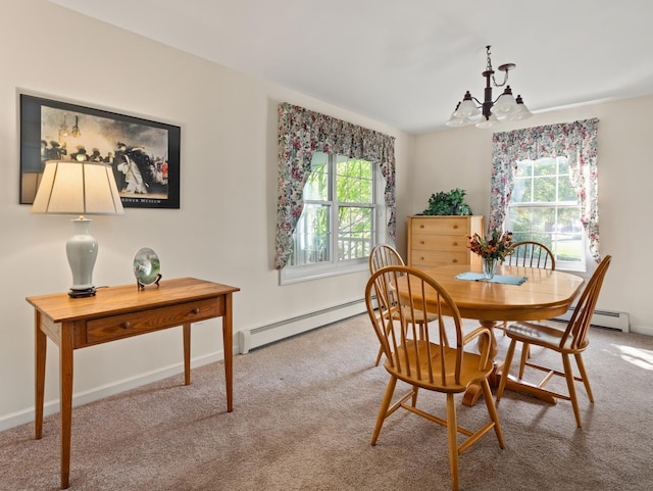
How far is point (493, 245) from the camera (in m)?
2.344
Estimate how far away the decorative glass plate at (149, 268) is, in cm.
207.0
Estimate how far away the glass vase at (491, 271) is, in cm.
239.6
